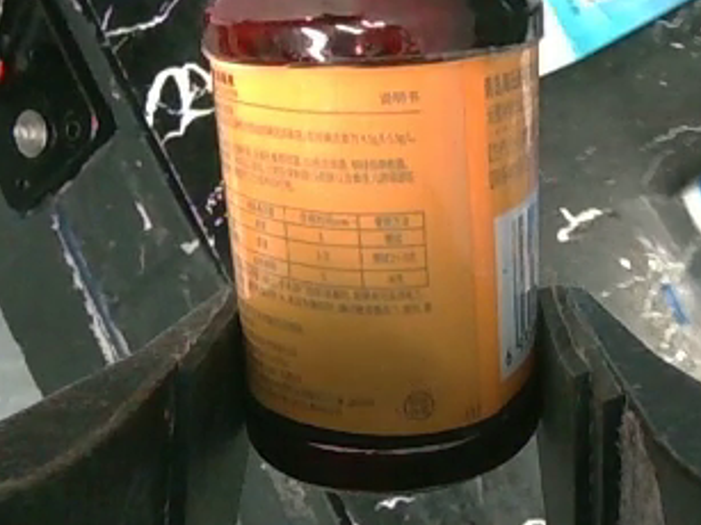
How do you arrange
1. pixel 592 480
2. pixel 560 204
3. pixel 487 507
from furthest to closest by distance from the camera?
pixel 487 507 → pixel 560 204 → pixel 592 480

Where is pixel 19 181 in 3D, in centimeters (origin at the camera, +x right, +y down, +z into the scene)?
(-14.5, -3.7, 41.3)

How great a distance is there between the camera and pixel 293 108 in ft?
0.342

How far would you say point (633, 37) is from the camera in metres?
0.254

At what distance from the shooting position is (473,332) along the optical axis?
0.374 ft

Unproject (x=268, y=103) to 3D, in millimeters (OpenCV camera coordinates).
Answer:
(-9, -19, 106)

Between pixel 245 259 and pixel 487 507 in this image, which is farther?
pixel 487 507

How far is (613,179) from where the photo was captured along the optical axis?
0.862 feet

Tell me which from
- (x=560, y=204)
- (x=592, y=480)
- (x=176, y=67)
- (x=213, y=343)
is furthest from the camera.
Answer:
(x=176, y=67)

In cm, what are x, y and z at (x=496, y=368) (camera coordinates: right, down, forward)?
(1.9, 1.4, 11.8)

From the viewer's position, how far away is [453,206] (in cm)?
10.7

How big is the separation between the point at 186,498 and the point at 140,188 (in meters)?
0.293

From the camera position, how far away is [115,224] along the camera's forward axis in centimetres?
38.7

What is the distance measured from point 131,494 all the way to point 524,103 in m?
0.065

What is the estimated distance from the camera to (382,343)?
0.112 m

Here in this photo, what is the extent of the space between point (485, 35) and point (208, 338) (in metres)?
0.050

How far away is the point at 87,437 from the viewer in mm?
85

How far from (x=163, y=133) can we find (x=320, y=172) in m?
0.272

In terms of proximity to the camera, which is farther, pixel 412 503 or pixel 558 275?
pixel 412 503

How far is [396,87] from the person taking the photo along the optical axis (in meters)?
0.101

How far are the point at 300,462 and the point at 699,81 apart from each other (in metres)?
0.181

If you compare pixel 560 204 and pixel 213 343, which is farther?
pixel 560 204

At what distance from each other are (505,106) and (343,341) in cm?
3.5
